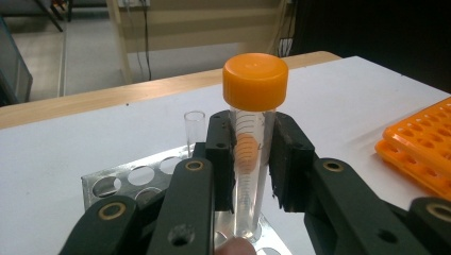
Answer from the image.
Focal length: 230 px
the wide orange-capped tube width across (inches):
0.8
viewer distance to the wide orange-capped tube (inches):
3.0
